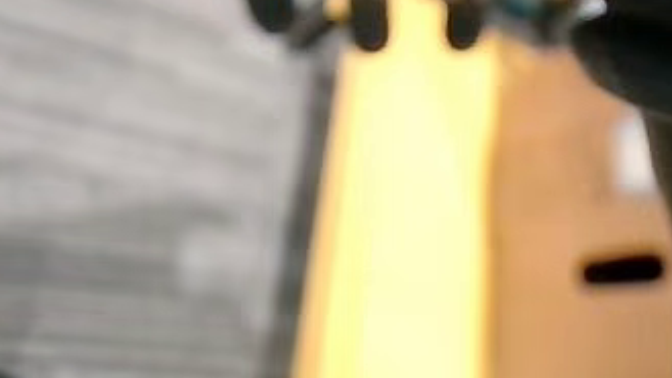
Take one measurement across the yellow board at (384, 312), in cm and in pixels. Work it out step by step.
Physical span ≈ 15.7 cm
Opposite edges: (302, 310), (486, 316)
Span in the image = √((486 - 302)² + (316 - 310)²) = 184 px
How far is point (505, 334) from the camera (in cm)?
52.0
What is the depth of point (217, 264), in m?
0.599
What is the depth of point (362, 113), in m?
0.516
